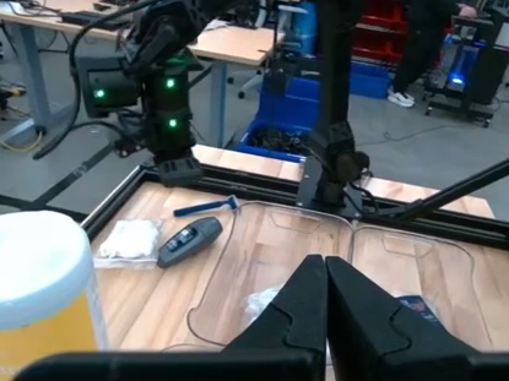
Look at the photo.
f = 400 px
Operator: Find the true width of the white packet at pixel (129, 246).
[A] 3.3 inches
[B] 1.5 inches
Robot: A
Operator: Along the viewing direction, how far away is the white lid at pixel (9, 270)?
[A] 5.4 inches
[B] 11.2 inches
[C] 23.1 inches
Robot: B
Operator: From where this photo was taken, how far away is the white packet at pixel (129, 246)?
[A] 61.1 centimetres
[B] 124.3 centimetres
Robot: A
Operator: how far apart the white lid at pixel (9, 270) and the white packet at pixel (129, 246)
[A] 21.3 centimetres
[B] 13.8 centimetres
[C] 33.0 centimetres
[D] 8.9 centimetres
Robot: C
